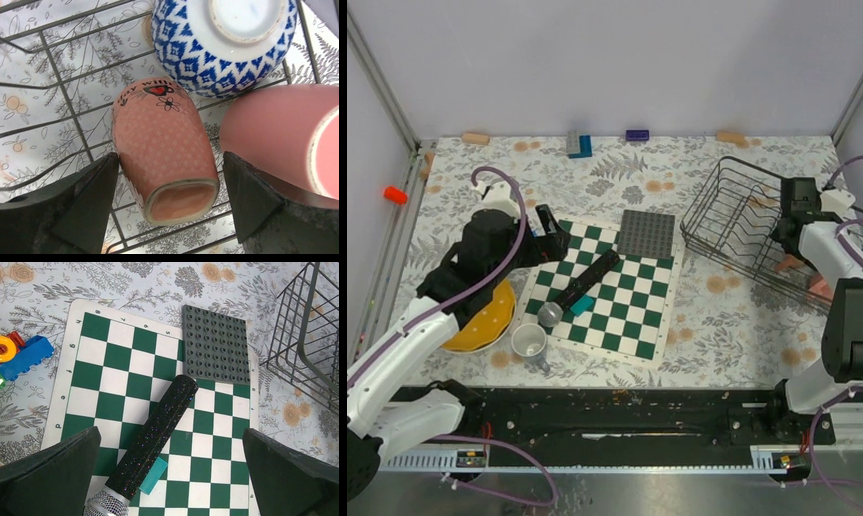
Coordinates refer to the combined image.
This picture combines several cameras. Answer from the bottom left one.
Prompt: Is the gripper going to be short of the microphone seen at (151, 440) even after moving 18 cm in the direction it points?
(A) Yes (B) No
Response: B

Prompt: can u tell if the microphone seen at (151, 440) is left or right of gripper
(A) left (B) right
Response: A

